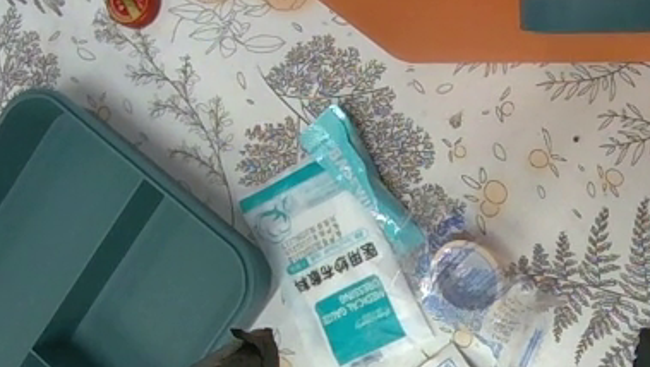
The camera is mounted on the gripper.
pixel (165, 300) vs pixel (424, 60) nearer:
pixel (424, 60)
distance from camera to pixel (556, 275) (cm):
31.3
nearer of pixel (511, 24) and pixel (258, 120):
pixel (511, 24)
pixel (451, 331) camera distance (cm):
33.0
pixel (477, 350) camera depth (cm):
32.4
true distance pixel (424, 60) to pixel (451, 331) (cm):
12.1
